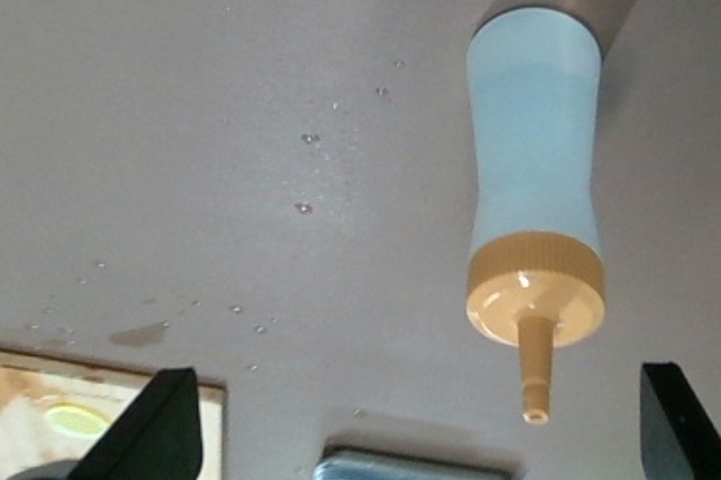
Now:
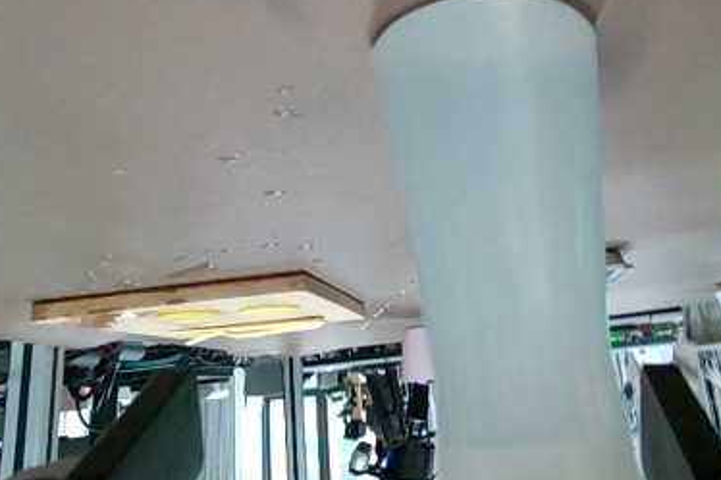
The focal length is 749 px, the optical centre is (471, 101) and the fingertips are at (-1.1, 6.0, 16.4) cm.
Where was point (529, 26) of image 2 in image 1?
[574, 47]
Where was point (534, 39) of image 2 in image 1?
[575, 61]
